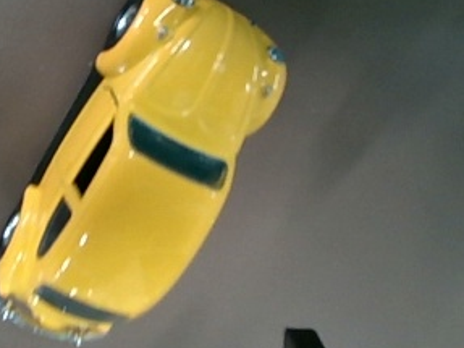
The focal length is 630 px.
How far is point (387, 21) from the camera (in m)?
0.19
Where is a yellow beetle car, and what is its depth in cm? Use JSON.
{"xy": [126, 193], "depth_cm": 15.4}
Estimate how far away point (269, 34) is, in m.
0.19
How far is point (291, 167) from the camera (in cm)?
20.1
